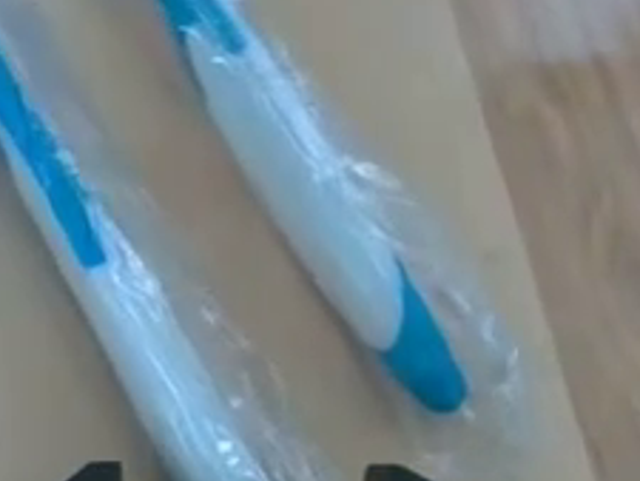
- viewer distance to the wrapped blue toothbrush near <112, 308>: 4.2 in
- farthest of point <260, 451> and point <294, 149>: point <294, 149>
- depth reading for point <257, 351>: 4.5 in
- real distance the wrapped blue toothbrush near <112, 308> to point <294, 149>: 1.4 in
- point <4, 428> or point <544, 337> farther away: point <544, 337>
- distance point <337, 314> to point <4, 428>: 1.8 in
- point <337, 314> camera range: 4.8 in
